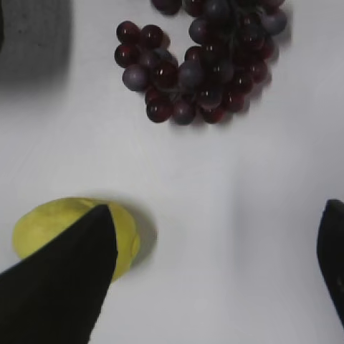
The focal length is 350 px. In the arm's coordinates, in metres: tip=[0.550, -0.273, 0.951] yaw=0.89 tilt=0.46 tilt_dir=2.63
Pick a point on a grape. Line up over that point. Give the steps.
Grape: at (207, 65)
Where the gripper would land: (232, 194)
Error right in the image ≈ -0.016 m
Error up in the image ≈ 0.094 m
Image right, in the arm's axes = (cos(yaw), sin(yaw)) = (cos(0.89), sin(0.89)) = (0.629, 0.777)
Image up, in the arm's axes = (-sin(yaw), cos(yaw)) = (-0.777, 0.629)
Move = error right · image right + error up · image up = -0.016 · (0.629, 0.777) + 0.094 · (-0.777, 0.629) = (-0.083, 0.047) m
Target = tip + move = (0.550, -0.273) + (-0.083, 0.047) = (0.467, -0.226) m
Distance to move = √((-0.083)² + 0.047²) = 0.095 m
Lined up before the move (within 0.02 m)? 0.095 ≥ 0.02, so no
